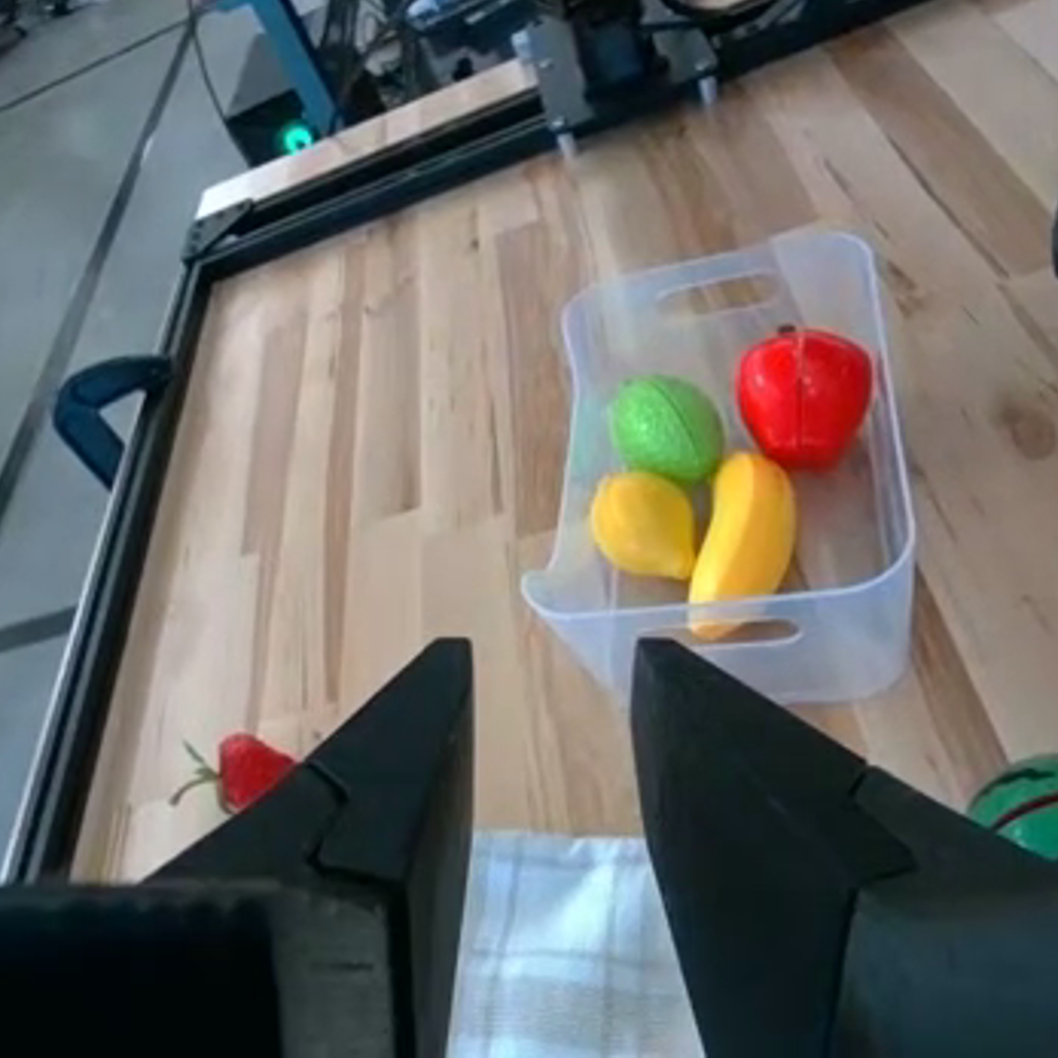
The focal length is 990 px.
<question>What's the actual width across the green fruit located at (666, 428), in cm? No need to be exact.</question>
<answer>~5 cm</answer>
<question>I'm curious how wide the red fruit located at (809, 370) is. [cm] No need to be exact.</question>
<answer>~5 cm</answer>
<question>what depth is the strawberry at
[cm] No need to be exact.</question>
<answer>~44 cm</answer>
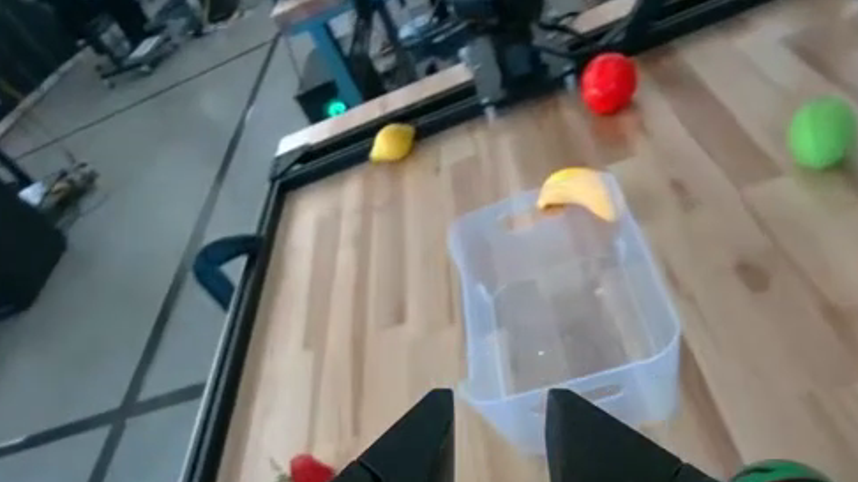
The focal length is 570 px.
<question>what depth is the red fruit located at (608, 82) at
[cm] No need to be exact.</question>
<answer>~63 cm</answer>
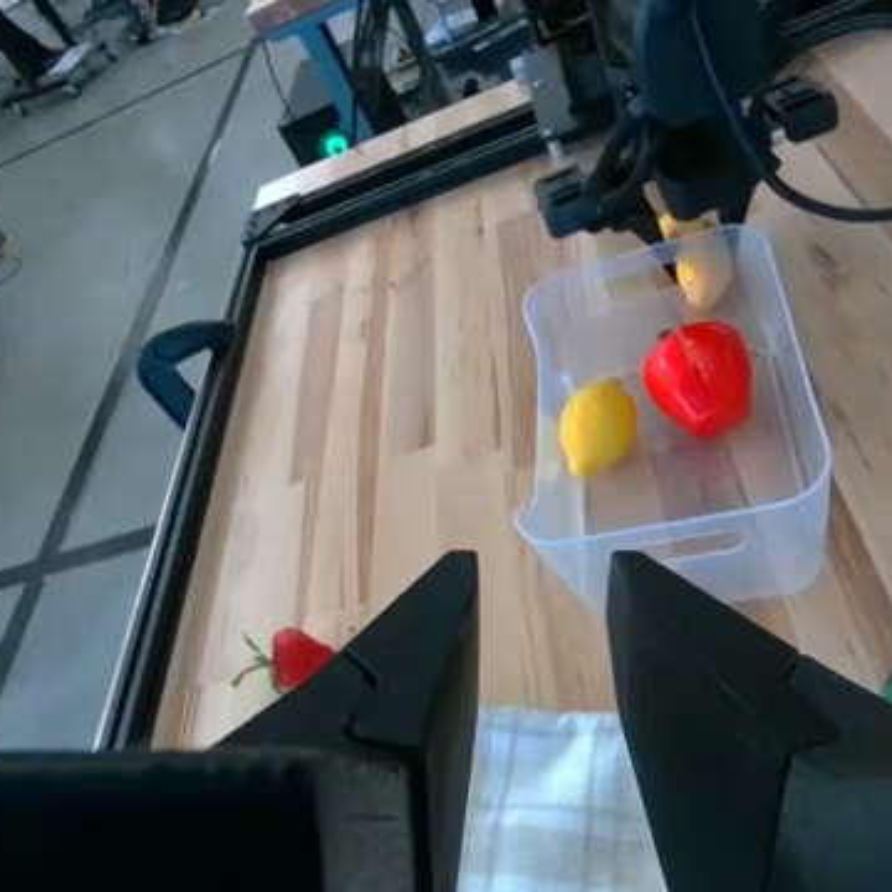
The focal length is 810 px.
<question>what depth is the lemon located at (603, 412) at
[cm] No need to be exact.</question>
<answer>~47 cm</answer>
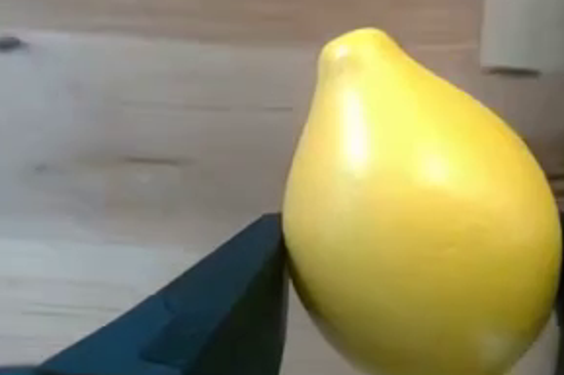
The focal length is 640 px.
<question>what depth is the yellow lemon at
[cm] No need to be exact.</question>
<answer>~9 cm</answer>
